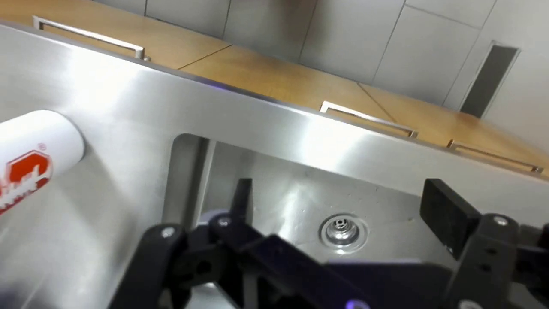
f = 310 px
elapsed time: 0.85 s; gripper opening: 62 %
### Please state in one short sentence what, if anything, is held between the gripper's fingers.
The gripper does not appear to be holding anything.

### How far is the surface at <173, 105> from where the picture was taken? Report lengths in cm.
44.0

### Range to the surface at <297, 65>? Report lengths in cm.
125.2

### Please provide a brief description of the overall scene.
The photo looks down on a metal sink and countertop, with a robot gripper's black fingers in the foreground. A white cylindrical object with a red marking lies at the left. Beyond the counter's edge are wood-coloured fronts with metal handles and a grey tiled floor.

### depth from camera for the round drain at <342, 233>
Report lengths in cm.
83.7

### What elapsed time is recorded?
0.85 s

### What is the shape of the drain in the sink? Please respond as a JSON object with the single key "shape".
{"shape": "round"}

